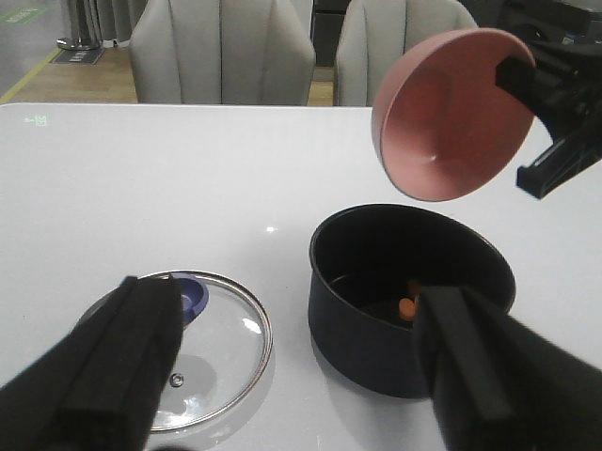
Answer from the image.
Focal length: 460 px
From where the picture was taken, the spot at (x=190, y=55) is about 126.0 centimeters away.
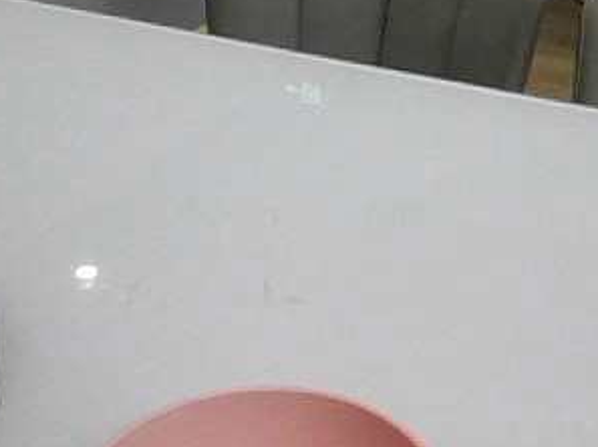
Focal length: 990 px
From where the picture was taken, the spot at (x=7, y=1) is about 107.6 centimeters away.
